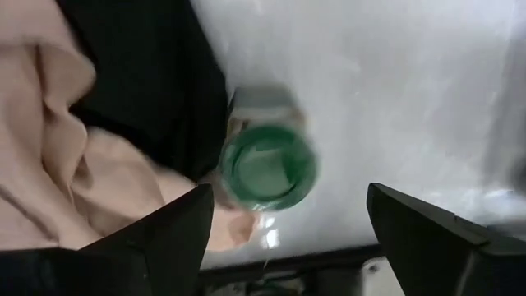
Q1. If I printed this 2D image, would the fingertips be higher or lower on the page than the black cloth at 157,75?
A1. Lower.

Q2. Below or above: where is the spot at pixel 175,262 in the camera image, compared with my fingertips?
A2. Below.

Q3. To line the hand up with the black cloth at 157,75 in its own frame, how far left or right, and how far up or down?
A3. 7.8 cm left and 4.0 cm up.

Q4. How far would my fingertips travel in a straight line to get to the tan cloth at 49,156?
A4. About 16.2 cm.

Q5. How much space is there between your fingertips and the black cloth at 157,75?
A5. About 11.4 cm.

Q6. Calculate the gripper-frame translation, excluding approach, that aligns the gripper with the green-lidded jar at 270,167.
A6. 0.9 cm left and 0.3 cm up.

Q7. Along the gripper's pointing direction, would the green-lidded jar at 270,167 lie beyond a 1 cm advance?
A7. Yes.

